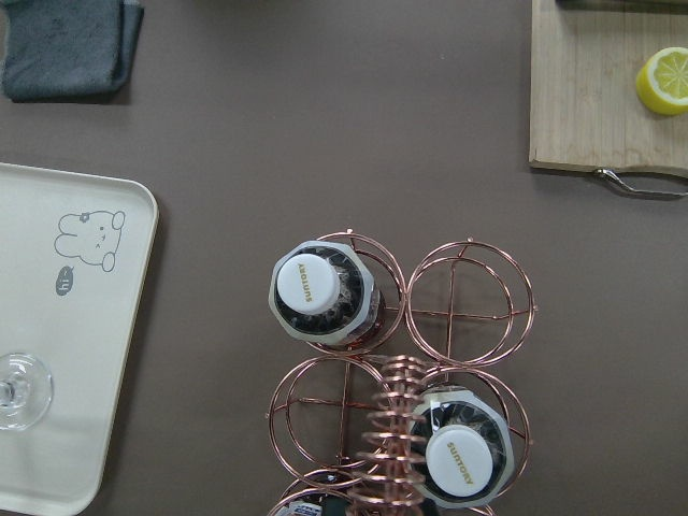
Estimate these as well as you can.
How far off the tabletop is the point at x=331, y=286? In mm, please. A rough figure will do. 213 millimetres
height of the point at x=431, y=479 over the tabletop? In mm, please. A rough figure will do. 170 millimetres
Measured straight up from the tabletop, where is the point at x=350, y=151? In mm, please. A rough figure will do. 0 millimetres
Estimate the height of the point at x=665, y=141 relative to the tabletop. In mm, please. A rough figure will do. 15 millimetres
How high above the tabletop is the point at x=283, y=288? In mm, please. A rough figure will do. 210 millimetres
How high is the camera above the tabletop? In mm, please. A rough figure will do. 462 millimetres
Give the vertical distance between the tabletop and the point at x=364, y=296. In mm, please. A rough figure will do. 184 millimetres
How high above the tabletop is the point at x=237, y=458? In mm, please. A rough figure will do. 0 millimetres
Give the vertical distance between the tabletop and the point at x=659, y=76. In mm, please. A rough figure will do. 38 millimetres
